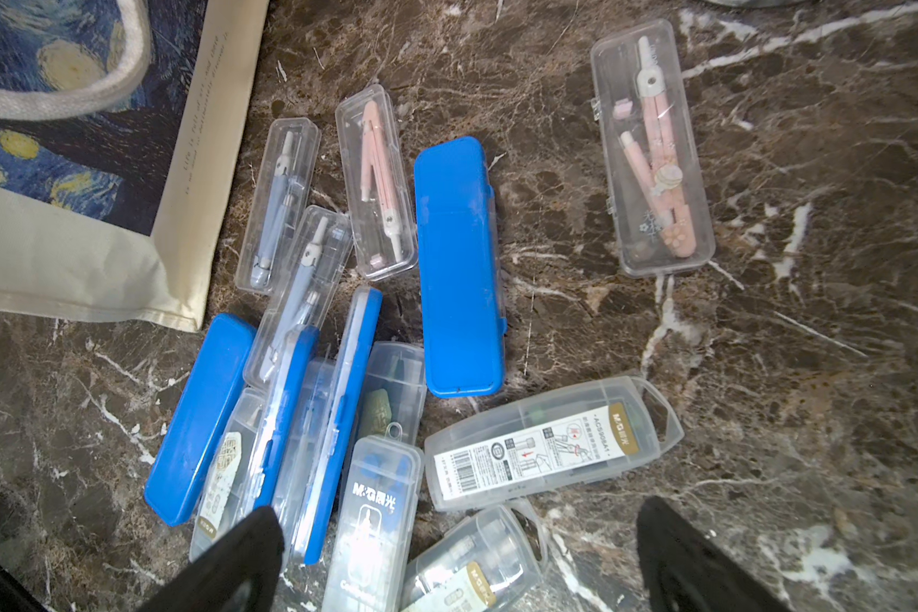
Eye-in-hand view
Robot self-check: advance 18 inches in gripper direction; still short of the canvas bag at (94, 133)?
No

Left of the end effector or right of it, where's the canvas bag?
left

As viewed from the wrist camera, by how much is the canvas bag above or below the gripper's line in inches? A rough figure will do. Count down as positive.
-3

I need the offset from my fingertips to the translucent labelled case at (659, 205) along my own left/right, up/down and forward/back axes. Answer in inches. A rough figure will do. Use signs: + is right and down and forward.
(4, -2, 6)

